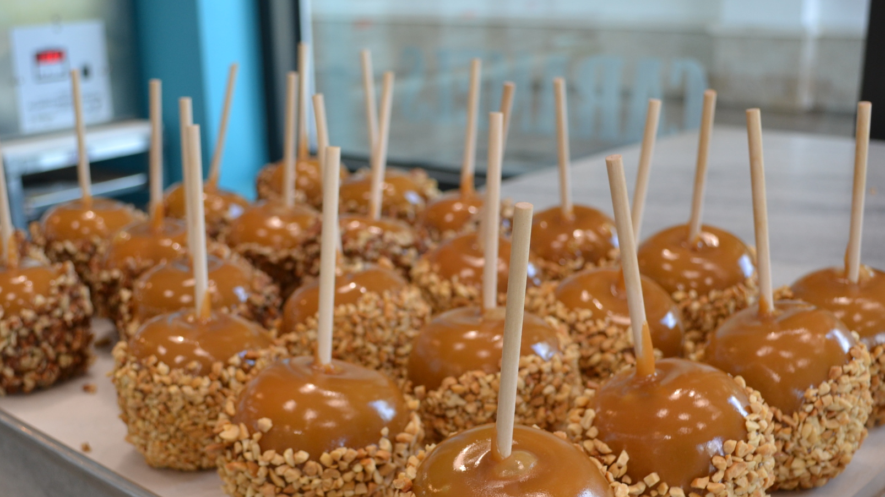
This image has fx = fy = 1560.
Input: Give me the depth of point (463, 252). Answer in metres. Roughly is fine. Number only.
Output: 0.83
Input: From where this photo was taken, how far away is the caramel apple at pixel (689, 462)? Answer in metres. Roughly is fine. Number only.
Output: 0.62
Input: What is the distance between the camera and the wooden stick at pixel (511, 329)? Answer in metres. Roughly is fine. Number only.
Output: 0.58
Input: Estimate the real-world distance between the wooden stick at pixel (511, 329) and the caramel apple at pixel (689, 462). Answer in metres. Roughly is fine. Number only.
Output: 0.10
